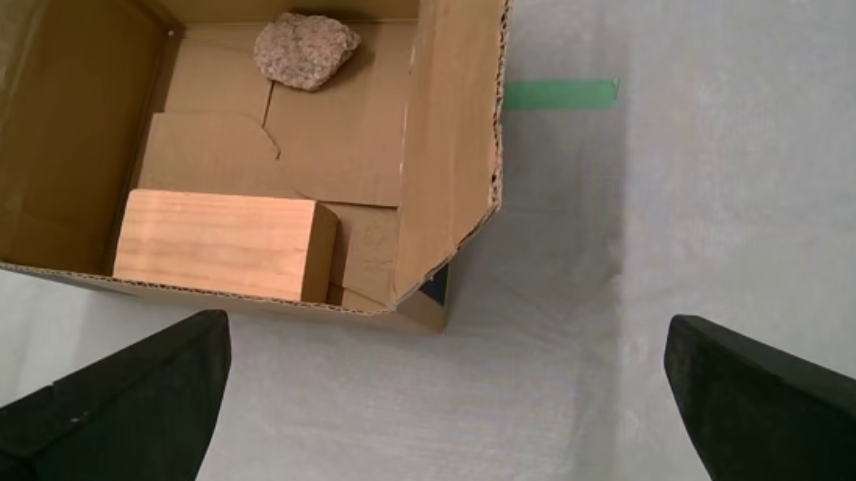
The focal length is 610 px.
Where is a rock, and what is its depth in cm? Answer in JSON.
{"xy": [305, 52], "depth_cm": 38.1}
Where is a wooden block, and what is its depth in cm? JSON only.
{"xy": [222, 245], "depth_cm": 33.7}
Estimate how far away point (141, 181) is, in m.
0.409
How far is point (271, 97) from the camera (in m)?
0.402
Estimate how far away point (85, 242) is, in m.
0.383
